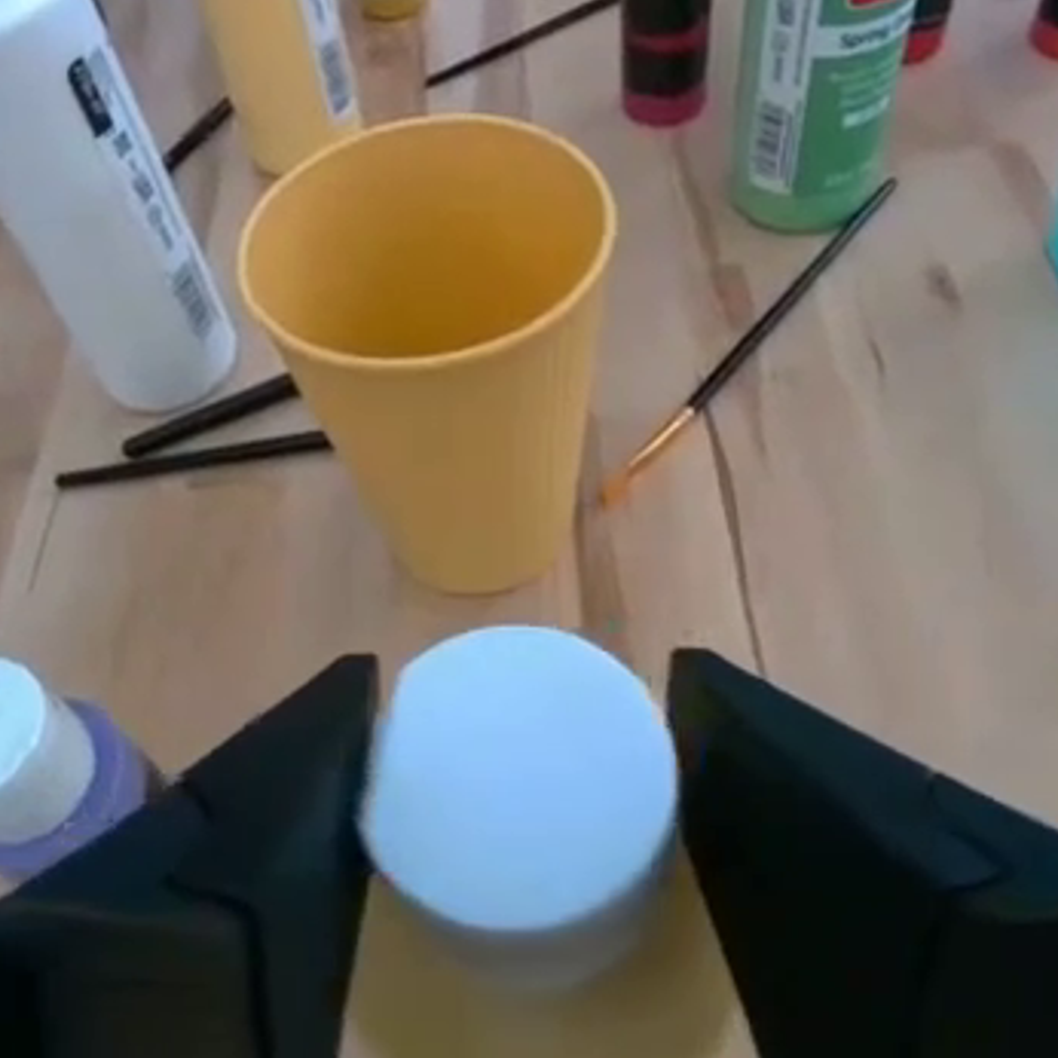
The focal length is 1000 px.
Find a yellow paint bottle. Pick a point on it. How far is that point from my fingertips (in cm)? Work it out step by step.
Where the fingertips would meet: pixel (546, 699), depth: about 10.9 cm
Yellow paint bottle: pixel (261, 56), depth: about 36.2 cm
Forward = object depth - fingertip depth = 36.2 - 10.9 = 25.3 cm
Right of the fingertips: about -8.0 cm
Down from the fingertips: about -19.2 cm
Distance = sqrt(forward^2 + right^2 + down^2) = sqrt(25.3^2 + (-8.0)^2 + (-19.2)^2) = 32.8 cm
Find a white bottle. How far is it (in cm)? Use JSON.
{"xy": [4, 50], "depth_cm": 23.6}
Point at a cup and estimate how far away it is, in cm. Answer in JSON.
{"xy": [426, 246], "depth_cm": 25.2}
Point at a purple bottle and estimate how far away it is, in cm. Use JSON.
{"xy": [22, 769], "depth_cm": 16.2}
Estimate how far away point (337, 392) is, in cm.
20.4
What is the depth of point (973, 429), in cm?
29.0
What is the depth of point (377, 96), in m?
0.431
